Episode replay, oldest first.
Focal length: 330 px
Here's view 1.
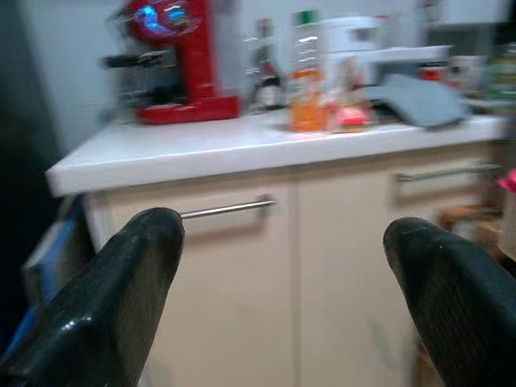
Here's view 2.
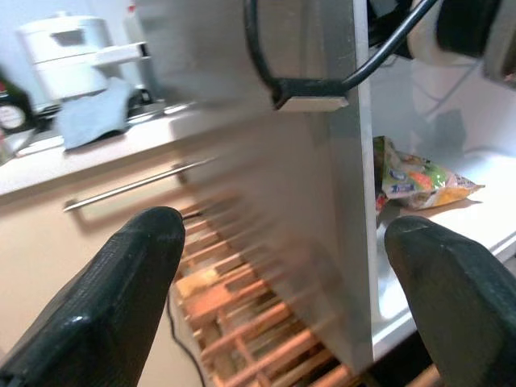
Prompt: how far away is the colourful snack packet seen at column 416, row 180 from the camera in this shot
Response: 35.2 cm.

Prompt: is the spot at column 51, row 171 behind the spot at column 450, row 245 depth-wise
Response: Yes.

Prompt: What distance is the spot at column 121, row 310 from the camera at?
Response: 6.2 cm.

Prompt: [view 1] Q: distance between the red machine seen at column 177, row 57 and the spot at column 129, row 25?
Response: 11.2 cm.

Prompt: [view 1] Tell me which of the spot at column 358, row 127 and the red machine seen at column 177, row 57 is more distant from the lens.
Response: The red machine seen at column 177, row 57.

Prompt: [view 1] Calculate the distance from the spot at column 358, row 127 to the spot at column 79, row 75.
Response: 74.4 cm.

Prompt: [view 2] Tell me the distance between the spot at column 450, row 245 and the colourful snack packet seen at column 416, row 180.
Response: 30.5 cm.

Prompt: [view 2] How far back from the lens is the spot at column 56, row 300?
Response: 6.1 cm.

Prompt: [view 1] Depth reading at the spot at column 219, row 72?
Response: 75.9 cm.

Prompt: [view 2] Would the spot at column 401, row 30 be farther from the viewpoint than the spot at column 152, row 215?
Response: Yes.

